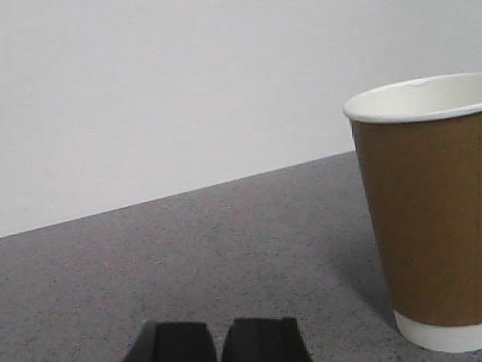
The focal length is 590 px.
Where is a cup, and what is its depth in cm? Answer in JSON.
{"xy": [438, 140], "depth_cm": 26.0}
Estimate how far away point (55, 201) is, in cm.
66.2
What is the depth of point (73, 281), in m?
0.50
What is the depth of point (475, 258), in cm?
28.6
